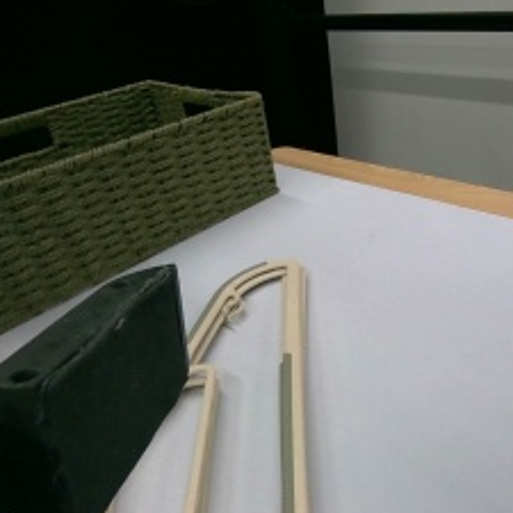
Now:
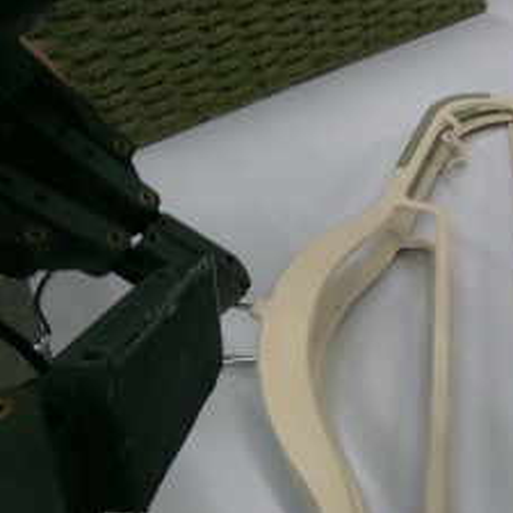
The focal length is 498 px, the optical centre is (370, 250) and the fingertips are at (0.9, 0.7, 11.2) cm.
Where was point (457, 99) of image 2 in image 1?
[240, 274]
